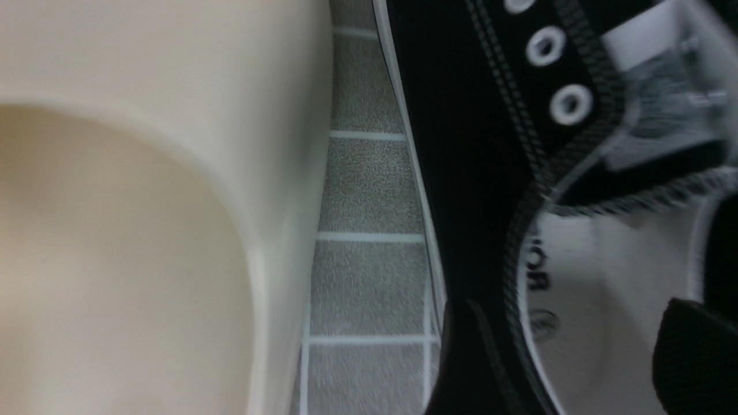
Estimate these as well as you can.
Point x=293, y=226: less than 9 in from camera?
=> yes
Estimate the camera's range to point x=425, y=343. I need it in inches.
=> 8.3 in
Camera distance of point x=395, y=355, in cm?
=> 21.0 cm
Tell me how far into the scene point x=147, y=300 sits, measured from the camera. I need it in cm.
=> 18.1 cm
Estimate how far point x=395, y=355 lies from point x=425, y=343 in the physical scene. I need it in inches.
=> 0.5 in
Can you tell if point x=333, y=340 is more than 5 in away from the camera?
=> yes
